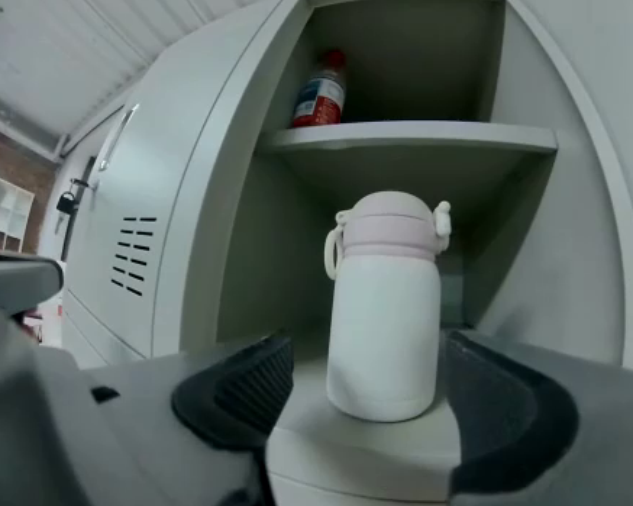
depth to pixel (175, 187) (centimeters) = 15.2
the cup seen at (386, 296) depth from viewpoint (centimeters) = 11.5
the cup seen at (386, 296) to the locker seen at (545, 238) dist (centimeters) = 17.0
